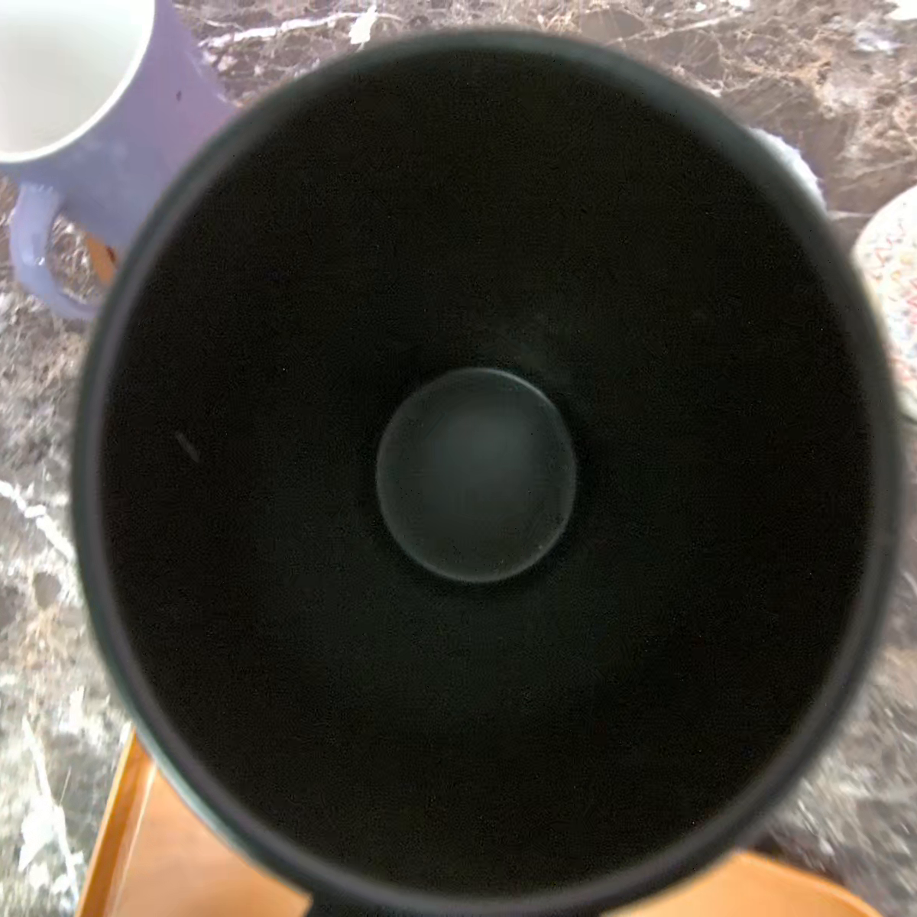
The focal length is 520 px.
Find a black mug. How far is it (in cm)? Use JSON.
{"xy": [485, 482], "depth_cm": 14.4}
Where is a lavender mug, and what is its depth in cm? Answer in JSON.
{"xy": [73, 90], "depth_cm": 22.0}
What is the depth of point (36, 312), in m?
0.28
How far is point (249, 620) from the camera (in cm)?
8.0
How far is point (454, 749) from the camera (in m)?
0.08
